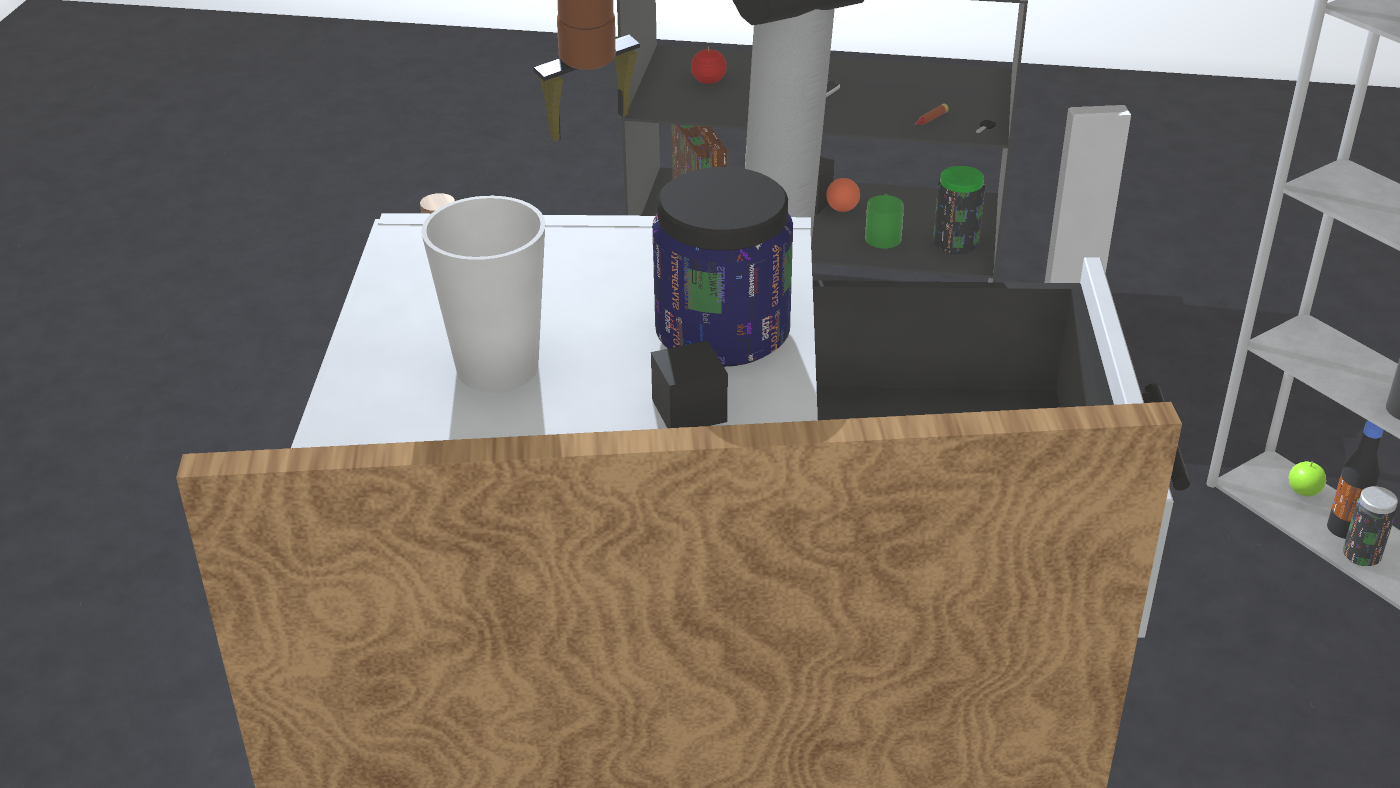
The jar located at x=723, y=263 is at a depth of 1.0 metres.
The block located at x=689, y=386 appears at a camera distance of 1.0 metres.
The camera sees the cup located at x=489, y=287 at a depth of 1.0 metres.
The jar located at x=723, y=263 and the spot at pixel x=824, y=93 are 0.5 metres apart.
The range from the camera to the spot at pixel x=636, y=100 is 3.1 metres.
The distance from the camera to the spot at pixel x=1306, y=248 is 3.7 metres.
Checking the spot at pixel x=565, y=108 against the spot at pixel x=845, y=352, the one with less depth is the spot at pixel x=845, y=352.
